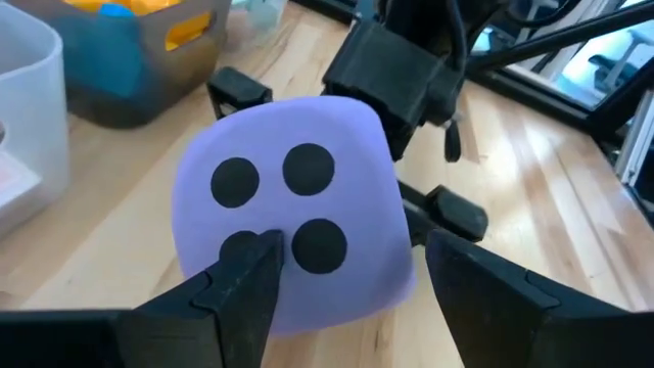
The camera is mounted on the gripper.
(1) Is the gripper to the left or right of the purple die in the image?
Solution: Right
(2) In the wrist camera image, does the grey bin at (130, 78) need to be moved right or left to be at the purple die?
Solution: Right
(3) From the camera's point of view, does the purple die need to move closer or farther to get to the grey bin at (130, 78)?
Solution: Farther
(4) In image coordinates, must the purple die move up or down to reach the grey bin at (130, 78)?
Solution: Up
